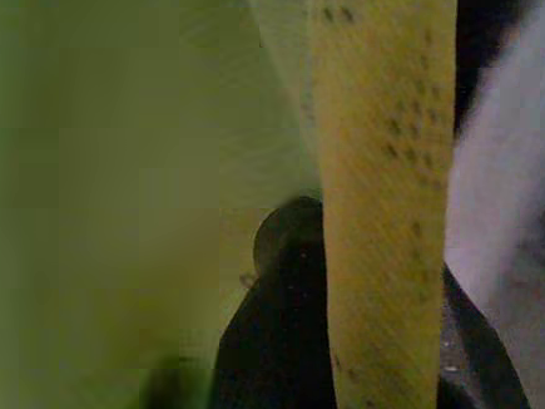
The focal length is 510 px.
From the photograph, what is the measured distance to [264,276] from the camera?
2.77 inches

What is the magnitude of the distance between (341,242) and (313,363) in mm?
14

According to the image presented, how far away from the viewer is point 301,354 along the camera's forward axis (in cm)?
5.8

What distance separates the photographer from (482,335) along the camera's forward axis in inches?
2.41

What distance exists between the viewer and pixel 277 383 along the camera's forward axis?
0.182ft

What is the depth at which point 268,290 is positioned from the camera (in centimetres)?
6.6

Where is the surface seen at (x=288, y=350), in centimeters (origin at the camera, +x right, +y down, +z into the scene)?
(0.2, 1.7, 5.8)

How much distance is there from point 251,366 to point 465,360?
0.03m

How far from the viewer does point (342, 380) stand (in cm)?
5.6

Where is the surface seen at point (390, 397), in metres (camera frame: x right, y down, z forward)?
(0.013, 0.021, 0.054)

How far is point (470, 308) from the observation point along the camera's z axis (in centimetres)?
6.5

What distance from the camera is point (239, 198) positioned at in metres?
0.10

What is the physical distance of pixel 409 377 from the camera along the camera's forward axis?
54mm

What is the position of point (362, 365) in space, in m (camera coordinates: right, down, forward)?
(0.010, 0.017, 0.055)
